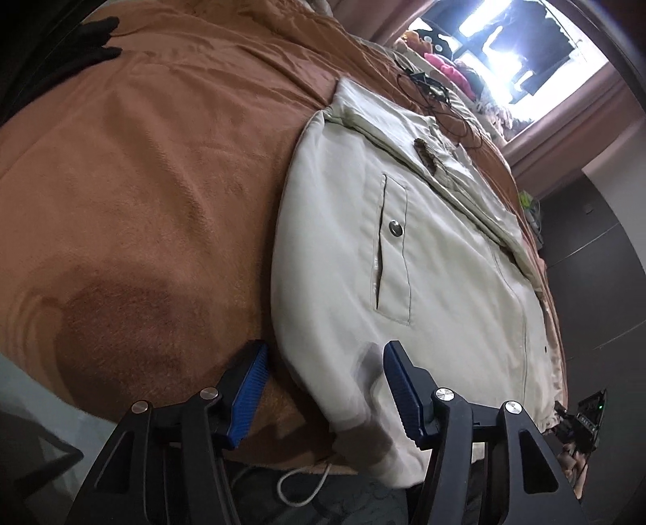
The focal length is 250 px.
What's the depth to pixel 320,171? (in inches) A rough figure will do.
Approximately 7 in.

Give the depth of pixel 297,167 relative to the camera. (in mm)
It's 165 mm away.

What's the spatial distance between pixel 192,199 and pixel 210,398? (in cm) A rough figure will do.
The distance is about 11 cm.

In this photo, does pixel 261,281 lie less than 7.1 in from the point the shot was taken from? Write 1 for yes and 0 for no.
1

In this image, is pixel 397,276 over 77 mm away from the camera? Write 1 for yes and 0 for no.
1

